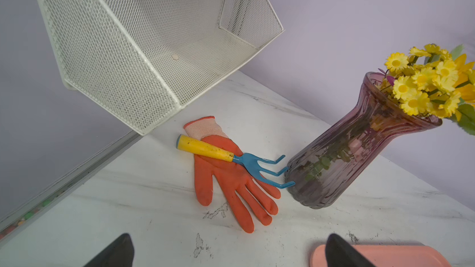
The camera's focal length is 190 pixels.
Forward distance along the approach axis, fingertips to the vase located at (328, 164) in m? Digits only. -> 0.181
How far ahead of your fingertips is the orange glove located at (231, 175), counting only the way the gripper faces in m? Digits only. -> 0.198
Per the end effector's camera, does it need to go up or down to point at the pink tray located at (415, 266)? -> down
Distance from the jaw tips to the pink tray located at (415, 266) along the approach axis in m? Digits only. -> 0.144
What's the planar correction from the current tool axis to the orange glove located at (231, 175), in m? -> left by 0.001 / down by 0.111
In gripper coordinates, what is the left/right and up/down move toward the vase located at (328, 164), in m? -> right by 0.148 / down by 0.079
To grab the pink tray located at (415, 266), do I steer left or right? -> right
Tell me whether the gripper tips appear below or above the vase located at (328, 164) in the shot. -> below
